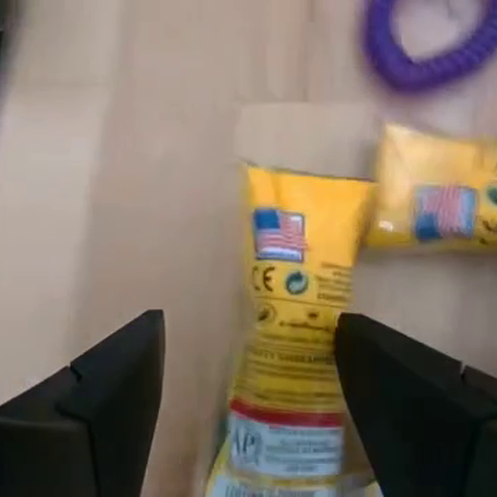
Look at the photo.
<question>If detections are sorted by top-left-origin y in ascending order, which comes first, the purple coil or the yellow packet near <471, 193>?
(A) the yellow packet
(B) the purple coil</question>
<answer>(B) the purple coil</answer>
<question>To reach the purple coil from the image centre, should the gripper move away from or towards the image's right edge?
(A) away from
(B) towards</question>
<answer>(B) towards</answer>
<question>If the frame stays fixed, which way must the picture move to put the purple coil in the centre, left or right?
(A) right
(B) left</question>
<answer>(B) left</answer>
